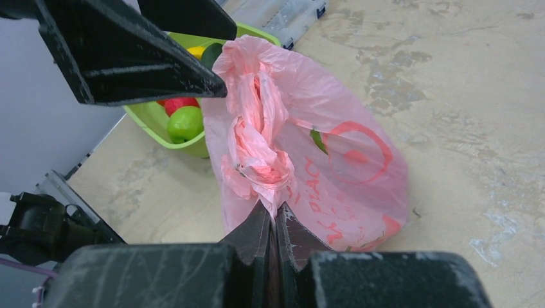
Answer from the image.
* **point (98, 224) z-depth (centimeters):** 51.8
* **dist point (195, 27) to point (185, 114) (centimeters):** 27.0
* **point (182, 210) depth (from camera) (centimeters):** 47.4
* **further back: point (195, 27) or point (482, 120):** point (482, 120)
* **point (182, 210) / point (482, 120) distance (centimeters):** 47.3
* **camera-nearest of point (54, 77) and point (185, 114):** point (185, 114)
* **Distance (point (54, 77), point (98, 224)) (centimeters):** 35.4
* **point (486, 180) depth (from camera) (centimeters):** 33.5
